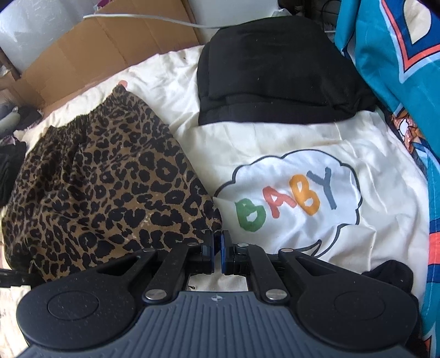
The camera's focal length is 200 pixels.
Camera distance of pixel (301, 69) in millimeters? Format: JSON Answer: {"value_mm": 236}
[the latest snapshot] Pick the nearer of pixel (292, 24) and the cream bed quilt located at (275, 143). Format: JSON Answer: {"value": "cream bed quilt located at (275, 143)"}
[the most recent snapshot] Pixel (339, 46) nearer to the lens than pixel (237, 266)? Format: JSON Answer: {"value": false}
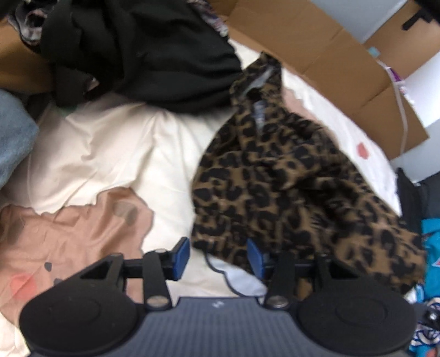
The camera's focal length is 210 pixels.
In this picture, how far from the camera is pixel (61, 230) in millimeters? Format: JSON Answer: {"value_mm": 158}
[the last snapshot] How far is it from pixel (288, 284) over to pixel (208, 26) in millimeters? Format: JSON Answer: {"value_mm": 368}
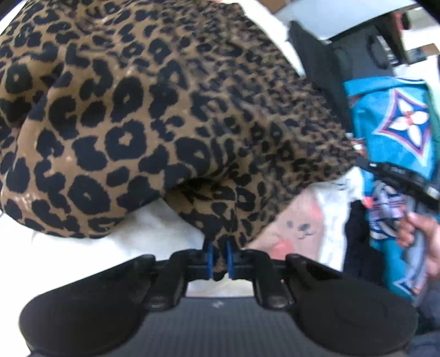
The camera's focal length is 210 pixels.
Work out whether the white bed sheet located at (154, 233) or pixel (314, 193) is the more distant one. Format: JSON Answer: {"value": "pixel (314, 193)"}
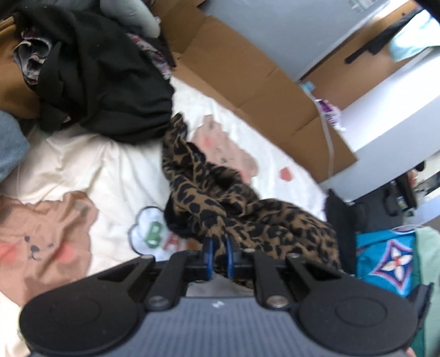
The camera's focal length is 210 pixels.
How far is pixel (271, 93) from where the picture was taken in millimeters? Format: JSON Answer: {"value_mm": 598}
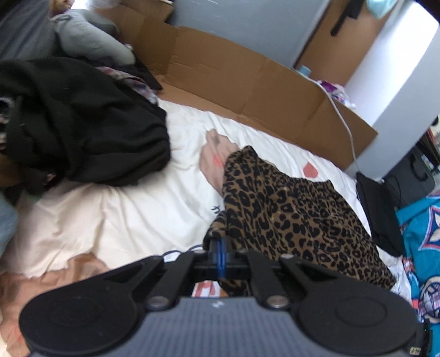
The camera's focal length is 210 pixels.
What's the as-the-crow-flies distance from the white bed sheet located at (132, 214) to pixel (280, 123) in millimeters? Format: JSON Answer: {"value_mm": 527}
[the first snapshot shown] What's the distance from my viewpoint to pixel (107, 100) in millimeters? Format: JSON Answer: {"value_mm": 347}
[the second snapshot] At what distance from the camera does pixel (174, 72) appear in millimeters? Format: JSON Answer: {"value_mm": 217}
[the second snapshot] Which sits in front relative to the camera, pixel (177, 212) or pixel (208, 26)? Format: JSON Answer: {"value": "pixel (177, 212)"}
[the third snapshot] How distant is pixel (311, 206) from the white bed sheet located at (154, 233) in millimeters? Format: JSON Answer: {"value_mm": 241}
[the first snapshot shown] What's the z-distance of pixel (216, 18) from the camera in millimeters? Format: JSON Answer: {"value_mm": 351}
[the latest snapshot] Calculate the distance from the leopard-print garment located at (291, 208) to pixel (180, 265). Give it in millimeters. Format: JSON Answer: {"value_mm": 318}
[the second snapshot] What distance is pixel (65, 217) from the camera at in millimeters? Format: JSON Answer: {"value_mm": 162}
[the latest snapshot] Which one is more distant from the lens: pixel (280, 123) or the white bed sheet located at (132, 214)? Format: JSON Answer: {"value": "pixel (280, 123)"}
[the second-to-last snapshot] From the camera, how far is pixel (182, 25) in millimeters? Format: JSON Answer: {"value_mm": 497}
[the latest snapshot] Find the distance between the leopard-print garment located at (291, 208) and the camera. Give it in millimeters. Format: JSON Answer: {"value_mm": 365}
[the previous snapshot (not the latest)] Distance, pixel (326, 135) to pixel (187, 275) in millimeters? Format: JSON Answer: {"value_mm": 677}
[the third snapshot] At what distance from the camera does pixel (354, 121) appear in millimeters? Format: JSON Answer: {"value_mm": 490}
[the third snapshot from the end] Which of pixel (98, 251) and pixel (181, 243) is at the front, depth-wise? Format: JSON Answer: {"value": "pixel (98, 251)"}
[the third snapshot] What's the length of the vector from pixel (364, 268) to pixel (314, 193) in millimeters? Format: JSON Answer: {"value_mm": 298}
